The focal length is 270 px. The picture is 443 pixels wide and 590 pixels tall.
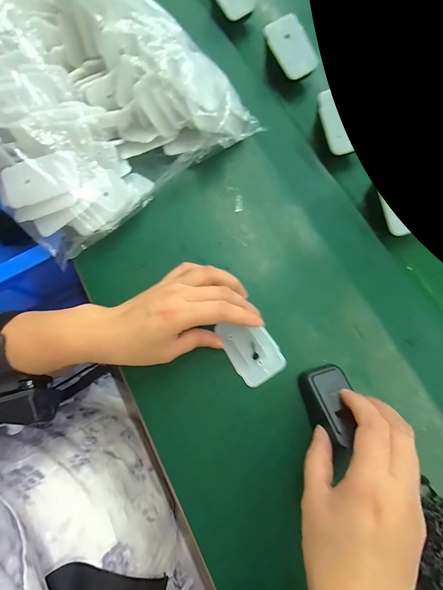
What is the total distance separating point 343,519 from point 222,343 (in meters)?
0.150

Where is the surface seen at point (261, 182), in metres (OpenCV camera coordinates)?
(0.045, -0.127, 0.305)

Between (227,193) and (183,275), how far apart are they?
0.396ft

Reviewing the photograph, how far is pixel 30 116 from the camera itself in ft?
0.806

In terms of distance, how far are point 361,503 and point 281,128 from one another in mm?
356

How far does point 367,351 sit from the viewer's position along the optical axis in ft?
0.865

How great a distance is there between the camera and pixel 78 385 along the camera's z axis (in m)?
0.372

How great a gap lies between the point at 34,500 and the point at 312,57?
0.531 meters

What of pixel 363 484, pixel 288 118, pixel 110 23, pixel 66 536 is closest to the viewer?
pixel 363 484

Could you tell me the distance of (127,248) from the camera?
0.310m

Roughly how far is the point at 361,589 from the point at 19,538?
208 millimetres

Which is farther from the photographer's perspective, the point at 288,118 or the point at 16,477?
the point at 288,118

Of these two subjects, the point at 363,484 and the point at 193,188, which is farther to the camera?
the point at 193,188

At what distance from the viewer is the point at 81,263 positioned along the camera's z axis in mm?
296

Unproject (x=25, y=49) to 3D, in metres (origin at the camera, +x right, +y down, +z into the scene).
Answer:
(-0.178, -0.224, 0.246)

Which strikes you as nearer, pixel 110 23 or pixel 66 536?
pixel 66 536

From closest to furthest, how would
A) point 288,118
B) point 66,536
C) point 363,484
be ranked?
point 363,484 < point 66,536 < point 288,118

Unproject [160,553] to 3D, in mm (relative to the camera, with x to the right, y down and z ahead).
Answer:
(-62, 263, 276)

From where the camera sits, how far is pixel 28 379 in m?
0.240

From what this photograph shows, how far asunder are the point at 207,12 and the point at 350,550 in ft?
1.908

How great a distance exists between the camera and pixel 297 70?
317 mm

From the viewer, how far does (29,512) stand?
0.226m

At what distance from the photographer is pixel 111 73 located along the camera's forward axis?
261 mm
